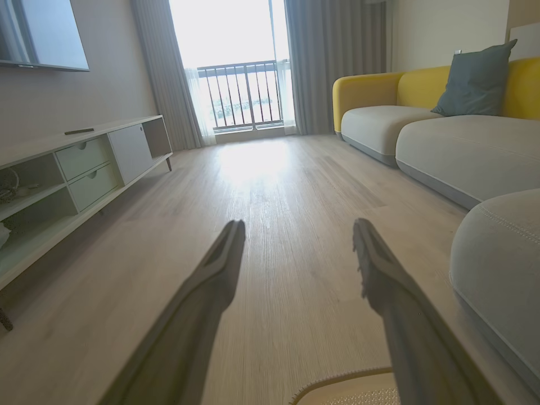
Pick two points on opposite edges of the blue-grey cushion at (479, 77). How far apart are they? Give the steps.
True size ≈ 35.0 cm
Edge pixels: (450, 71), (505, 83)
Apparent size = √((505 - 450)² + (83 - 71)²) = 56 px
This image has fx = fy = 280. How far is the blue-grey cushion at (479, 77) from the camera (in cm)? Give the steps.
Distance from the camera = focal length × true size / apparent size = 280 × 35.0 / 56 = 175.0 cm
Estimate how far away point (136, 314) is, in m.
0.86
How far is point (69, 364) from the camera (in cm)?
70.6
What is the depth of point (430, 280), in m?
0.89
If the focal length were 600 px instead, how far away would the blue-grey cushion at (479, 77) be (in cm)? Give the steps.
Distance from the camera = focal length × true size / apparent size = 600 × 35.0 / 56 = 375.0 cm
